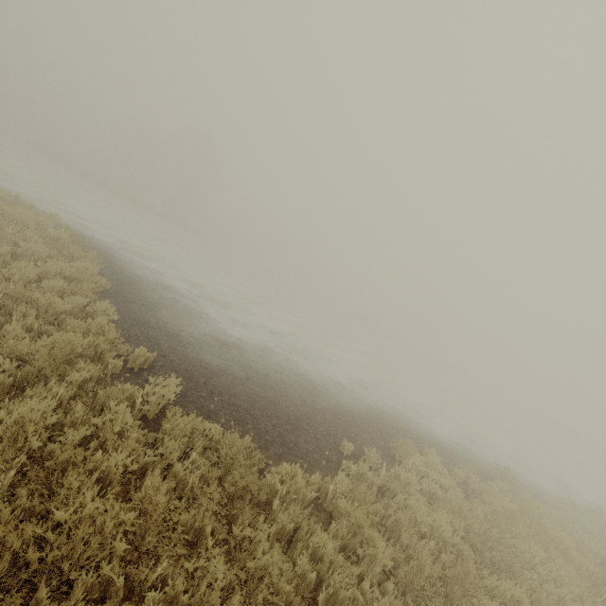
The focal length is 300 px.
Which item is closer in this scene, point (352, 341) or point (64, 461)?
point (64, 461)

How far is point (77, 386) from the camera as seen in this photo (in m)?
4.85

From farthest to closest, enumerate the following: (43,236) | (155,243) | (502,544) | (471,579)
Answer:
1. (155,243)
2. (43,236)
3. (502,544)
4. (471,579)

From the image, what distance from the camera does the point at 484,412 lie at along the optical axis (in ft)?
95.7

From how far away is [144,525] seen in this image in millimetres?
3133

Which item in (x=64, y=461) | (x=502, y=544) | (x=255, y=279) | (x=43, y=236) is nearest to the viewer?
(x=64, y=461)

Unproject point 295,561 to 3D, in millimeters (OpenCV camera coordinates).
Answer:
(-87, 3173, 3727)

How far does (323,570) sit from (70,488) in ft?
9.92

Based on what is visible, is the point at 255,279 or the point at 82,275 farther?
the point at 255,279

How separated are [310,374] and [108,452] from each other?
8482 mm

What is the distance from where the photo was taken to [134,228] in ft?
81.3

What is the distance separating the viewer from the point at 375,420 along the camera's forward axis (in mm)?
10609

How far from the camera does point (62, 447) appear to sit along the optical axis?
3.61m

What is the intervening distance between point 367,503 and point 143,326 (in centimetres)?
685

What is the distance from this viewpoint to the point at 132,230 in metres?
23.1

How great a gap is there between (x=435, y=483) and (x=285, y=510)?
18.3 ft

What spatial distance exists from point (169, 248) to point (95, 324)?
2003 cm

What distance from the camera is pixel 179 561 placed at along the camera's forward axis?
129 inches

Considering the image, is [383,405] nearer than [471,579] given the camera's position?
No

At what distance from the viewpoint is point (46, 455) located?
3.55 metres
